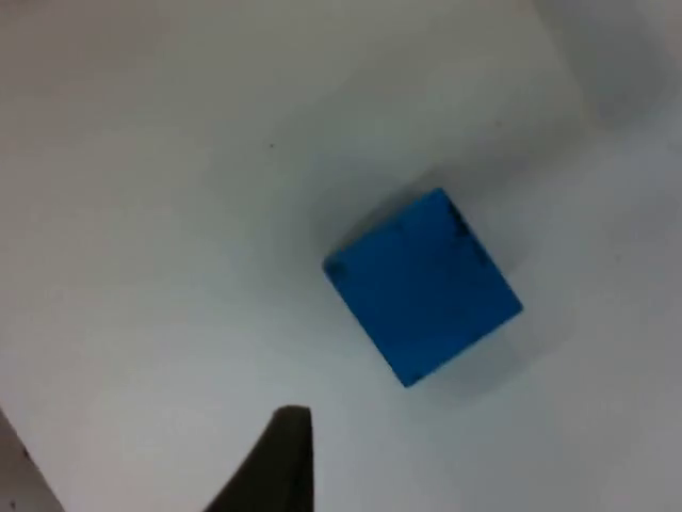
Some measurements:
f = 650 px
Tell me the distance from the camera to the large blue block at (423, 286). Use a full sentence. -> The large blue block at (423, 286) has a depth from the camera of 21.7cm.
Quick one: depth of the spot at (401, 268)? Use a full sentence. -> Measured from the camera, the spot at (401, 268) is 21.7cm away.
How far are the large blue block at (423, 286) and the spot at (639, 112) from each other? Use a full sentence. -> Going straight from the large blue block at (423, 286) to the spot at (639, 112) covers 12.5cm.
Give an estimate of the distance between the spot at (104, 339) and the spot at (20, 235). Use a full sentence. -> Measured in 3D, the distance from the spot at (104, 339) to the spot at (20, 235) is 5.3cm.
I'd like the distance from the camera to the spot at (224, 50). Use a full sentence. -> From the viewpoint of this photo, the spot at (224, 50) is 25.9cm away.
